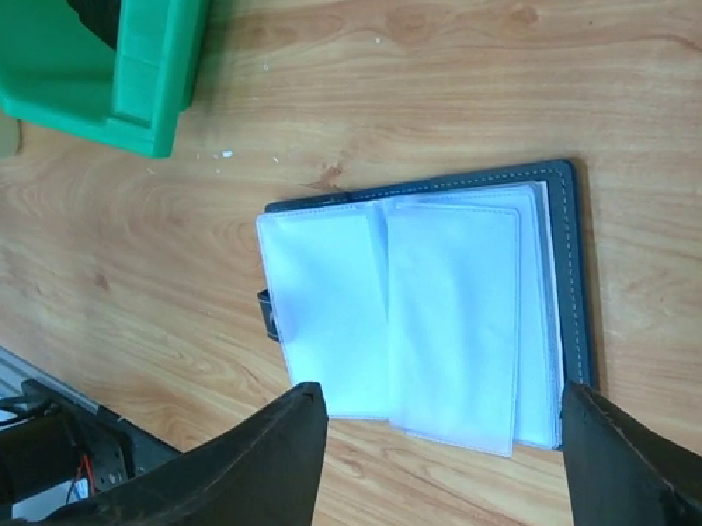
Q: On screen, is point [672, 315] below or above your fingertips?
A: Above
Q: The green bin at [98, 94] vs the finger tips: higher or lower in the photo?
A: Higher
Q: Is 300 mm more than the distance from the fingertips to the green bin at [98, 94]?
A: Yes
